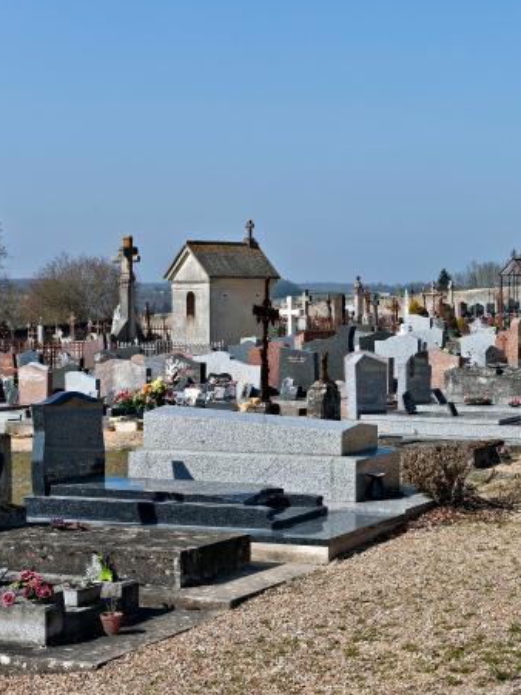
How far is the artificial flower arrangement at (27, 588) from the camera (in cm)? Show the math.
Edge pixels: (0, 596), (55, 591)
True size ≈ 37.9 cm
Size in the image = √((55 - 0)² + (596 - 591)²) = 55 px
Focal length ≈ 1230 px
Distance = focal length · true size / size in the image = 1230 · 37.9 / 55 = 847.6 cm
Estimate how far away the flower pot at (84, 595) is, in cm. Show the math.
Edge pixels: (62, 596), (101, 592)
True size ≈ 27.5 cm
Size in the image = √((101 - 62)² + (596 - 592)²) = 39 px
Distance = focal length · true size / size in the image = 1230 · 27.5 / 39 = 867.3 cm
